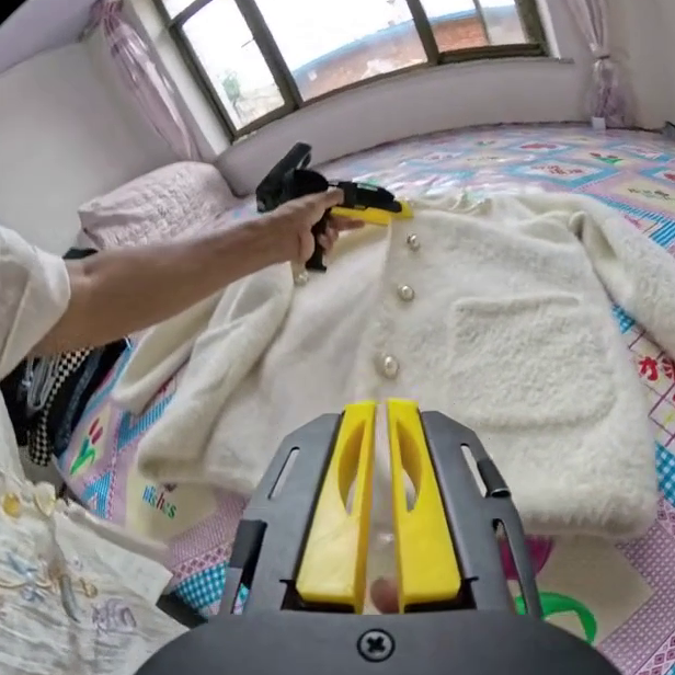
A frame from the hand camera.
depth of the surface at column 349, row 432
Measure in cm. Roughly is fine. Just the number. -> 10
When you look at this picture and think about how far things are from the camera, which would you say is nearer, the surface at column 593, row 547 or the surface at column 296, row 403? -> surface at column 593, row 547
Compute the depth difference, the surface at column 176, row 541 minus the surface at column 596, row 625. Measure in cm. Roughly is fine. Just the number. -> 19
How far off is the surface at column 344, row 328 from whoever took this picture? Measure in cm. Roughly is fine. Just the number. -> 38
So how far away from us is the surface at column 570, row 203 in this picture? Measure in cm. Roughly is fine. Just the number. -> 35
